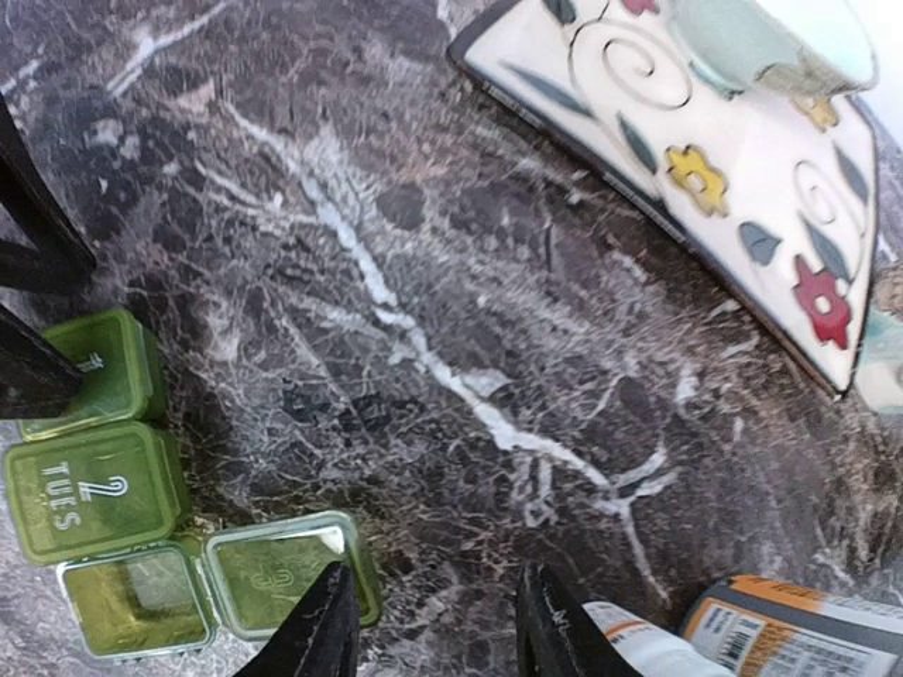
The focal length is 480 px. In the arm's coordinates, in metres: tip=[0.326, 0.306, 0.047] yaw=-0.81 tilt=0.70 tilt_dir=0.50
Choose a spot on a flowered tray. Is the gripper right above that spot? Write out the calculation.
Flowered tray: at (759, 179)
Spot straight below the gripper: (414, 551)
Gap right in the picture ≈ 0.149 m
Gap up in the picture ≈ 0.137 m
Picture right, in the arm's axes = (cos(yaw), sin(yaw)) = (cos(-0.81), sin(-0.81)) = (0.689, -0.724)
Picture up, in the arm's axes = (-sin(yaw), cos(yaw)) = (0.724, 0.689)
Move = gap right × picture right + gap up × picture up = 0.149 × (0.689, -0.724) + 0.137 × (0.724, 0.689) = (0.202, -0.013) m
Target = tip + move = (0.326, 0.306) + (0.202, -0.013) = (0.528, 0.293) m
Length of the move = √(0.202² + (-0.013)²) = 0.202 m
Lined up (within 0.02 m)? 0.202 ≥ 0.02, so no
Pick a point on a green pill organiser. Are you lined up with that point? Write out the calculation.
Green pill organiser: at (151, 600)
Spot straight below the gripper: (414, 551)
Gap right in the picture ≈ -0.070 m
Gap up in the picture ≈ -0.013 m
Picture right, in the arm's axes = (cos(yaw), sin(yaw)) = (cos(-0.81), sin(-0.81)) = (0.689, -0.724)
Picture up, in the arm's axes = (-sin(yaw), cos(yaw)) = (0.724, 0.689)
Move = gap right × picture right + gap up × picture up = -0.070 × (0.689, -0.724) + (-0.013) × (0.724, 0.689) = (-0.058, 0.042) m
Target = tip + move = (0.326, 0.306) + (-0.058, 0.042) = (0.268, 0.348) m
Length of the move = √((-0.058)² + 0.042²) = 0.072 m
Lined up (within 0.02 m)? 0.072 ≥ 0.02, so no
